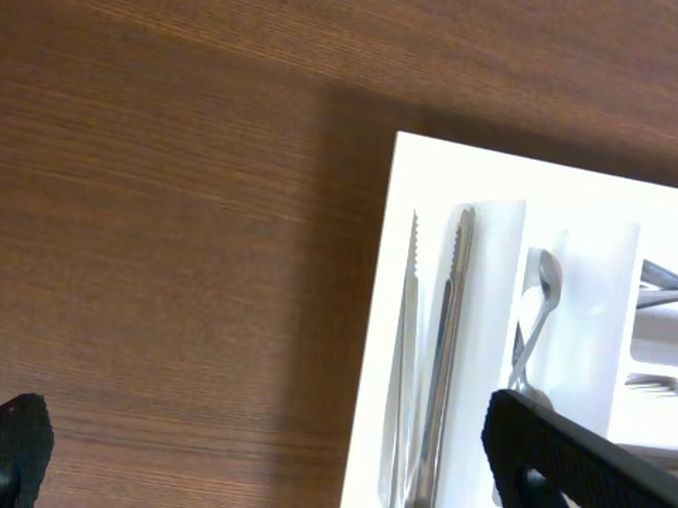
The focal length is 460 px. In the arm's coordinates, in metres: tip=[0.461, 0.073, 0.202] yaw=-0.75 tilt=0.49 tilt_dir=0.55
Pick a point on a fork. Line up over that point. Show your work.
Fork: pixel (663, 385)
Where the gripper would land: (224, 310)
Error right in the picture ≈ 0.333 m
Error up in the picture ≈ -0.061 m
Picture right, in the arm's axes = (cos(yaw), sin(yaw)) = (cos(-0.75), sin(-0.75)) = (0.732, -0.682)
Picture up, in the arm's axes = (-sin(yaw), cos(yaw)) = (0.682, 0.732)
Move = error right * picture right + error up * picture up = 0.333 * (0.732, -0.682) + (-0.061) * (0.682, 0.732) = (0.202, -0.272) m
New position = tip + move = (0.461, 0.073) + (0.202, -0.272) = (0.663, -0.199) m
Length of the move = sqrt(0.202^2 + (-0.272)^2) = 0.339 m
Already lined up (within 0.02 m)? 0.339 >= 0.02, so no
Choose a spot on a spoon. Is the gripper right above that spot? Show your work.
Spoon: pixel (550, 268)
Where the gripper would land: (224, 310)
Error right in the picture ≈ 0.239 m
Error up in the picture ≈ 0.028 m
Picture right, in the arm's axes = (cos(yaw), sin(yaw)) = (cos(-0.75), sin(-0.75)) = (0.732, -0.682)
Picture up, in the arm's axes = (-sin(yaw), cos(yaw)) = (0.682, 0.732)
Move = error right * picture right + error up * picture up = 0.239 * (0.732, -0.682) + 0.028 * (0.682, 0.732) = (0.194, -0.143) m
New position = tip + move = (0.461, 0.073) + (0.194, -0.143) = (0.655, -0.070) m
Length of the move = sqrt(0.194^2 + (-0.143)^2) = 0.241 m
Lined up (within 0.02 m)? 0.241 >= 0.02, so no
